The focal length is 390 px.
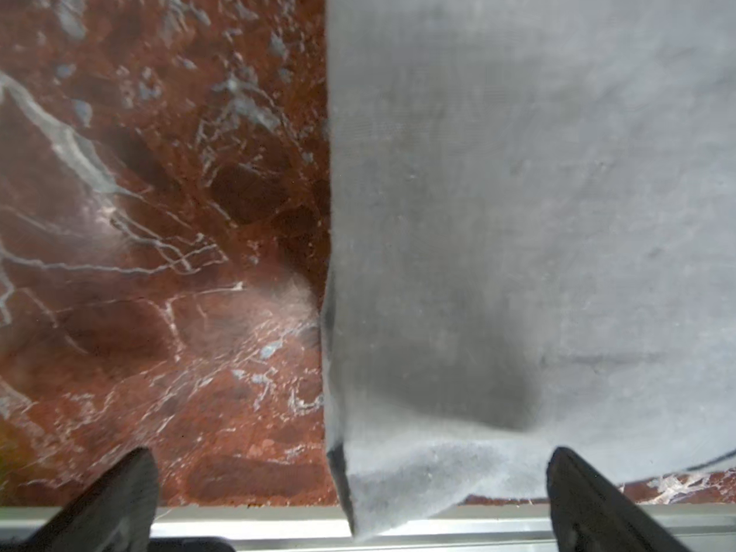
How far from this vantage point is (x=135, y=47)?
0.084 meters

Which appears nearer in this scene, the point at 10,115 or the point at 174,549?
the point at 10,115

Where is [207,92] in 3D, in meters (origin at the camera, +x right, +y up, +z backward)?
(-0.039, 0.042, -0.092)

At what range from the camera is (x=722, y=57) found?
7.8 cm

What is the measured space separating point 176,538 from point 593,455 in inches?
6.03

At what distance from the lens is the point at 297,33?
9.1 centimetres

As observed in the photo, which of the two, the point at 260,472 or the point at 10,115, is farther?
the point at 260,472

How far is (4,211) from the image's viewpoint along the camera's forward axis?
0.300 ft

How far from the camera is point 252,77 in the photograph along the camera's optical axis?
0.093 meters

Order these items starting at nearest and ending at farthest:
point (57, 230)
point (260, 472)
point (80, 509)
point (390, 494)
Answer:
1. point (80, 509)
2. point (57, 230)
3. point (390, 494)
4. point (260, 472)

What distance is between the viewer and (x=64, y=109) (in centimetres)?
8.5

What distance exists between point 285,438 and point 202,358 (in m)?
0.046

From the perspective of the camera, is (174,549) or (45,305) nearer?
(45,305)

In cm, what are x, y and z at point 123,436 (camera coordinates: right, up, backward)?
(-8.1, -4.9, -13.0)

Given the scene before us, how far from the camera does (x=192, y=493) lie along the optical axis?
0.149 meters

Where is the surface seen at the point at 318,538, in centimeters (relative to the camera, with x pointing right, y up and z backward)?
(-2.3, -10.8, -18.1)

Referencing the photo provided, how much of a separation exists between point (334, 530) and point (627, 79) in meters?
0.186

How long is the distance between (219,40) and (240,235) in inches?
1.83

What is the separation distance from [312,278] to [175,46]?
6.8 cm

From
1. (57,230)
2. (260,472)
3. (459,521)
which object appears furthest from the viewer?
(459,521)

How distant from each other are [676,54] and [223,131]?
9.9 cm

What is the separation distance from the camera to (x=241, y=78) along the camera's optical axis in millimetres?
92

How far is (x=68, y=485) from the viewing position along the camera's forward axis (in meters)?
0.133
